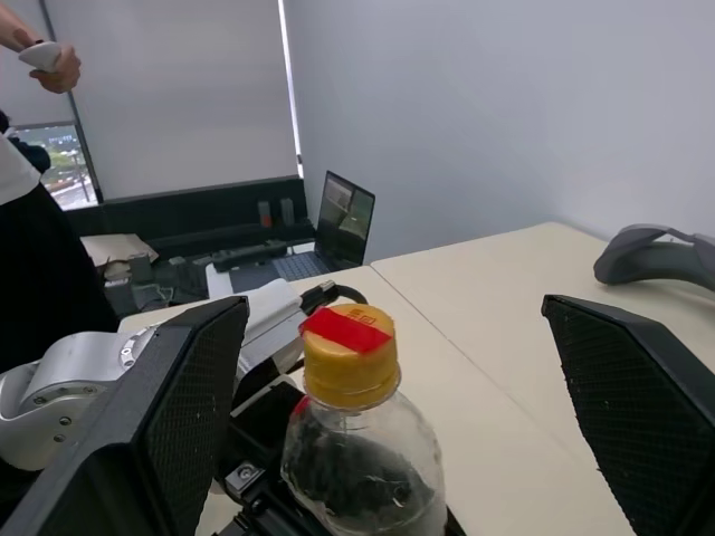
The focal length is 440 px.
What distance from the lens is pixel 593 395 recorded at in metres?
0.084

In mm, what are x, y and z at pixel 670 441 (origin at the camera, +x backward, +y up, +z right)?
(-64, -25, 47)

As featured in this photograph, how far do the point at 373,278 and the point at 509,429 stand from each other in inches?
13.30

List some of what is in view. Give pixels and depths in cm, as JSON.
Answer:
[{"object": "cap", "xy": [349, 353], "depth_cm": 11.8}]

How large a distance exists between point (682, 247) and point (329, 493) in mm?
577

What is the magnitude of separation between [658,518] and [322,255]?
0.962 m

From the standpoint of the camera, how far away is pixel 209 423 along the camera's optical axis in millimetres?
78

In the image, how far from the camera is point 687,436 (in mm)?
61

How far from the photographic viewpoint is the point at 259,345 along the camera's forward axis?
0.549 ft

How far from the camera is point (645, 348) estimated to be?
7.0 centimetres

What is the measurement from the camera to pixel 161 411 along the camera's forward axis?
61 mm

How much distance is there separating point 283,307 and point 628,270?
0.548 metres

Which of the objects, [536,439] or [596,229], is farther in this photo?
[596,229]

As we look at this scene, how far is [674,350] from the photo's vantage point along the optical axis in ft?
0.225

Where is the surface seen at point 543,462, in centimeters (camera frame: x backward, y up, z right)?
(-34.7, -15.3, 15.1)

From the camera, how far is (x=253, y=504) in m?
0.170

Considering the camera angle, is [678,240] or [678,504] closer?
[678,504]

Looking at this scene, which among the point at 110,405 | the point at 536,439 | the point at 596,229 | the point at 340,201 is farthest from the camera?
the point at 340,201
